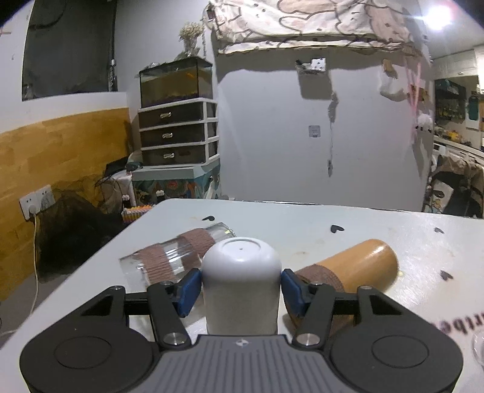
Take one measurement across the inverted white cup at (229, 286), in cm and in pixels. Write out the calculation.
Physical span ≈ 4.7 cm
Edge pixels: (202, 286), (280, 286)
Span in pixels = 280 - 202 = 78 px
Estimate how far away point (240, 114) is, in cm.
99.2
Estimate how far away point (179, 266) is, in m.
0.21
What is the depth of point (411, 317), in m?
0.06
